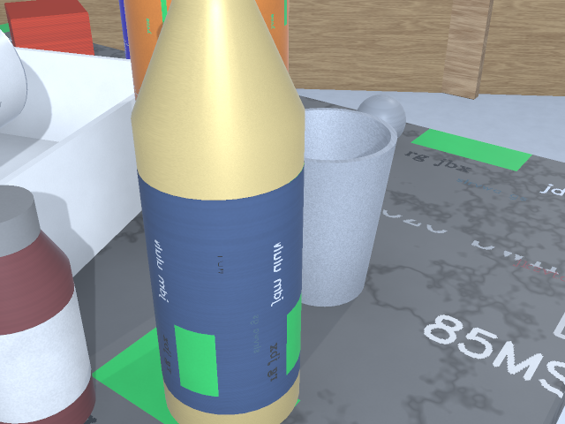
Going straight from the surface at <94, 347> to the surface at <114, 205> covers 0.11 m.
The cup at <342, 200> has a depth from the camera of 0.30 m.
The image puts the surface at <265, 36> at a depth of 0.20 m.
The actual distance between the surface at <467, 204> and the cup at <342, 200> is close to 0.17 m.
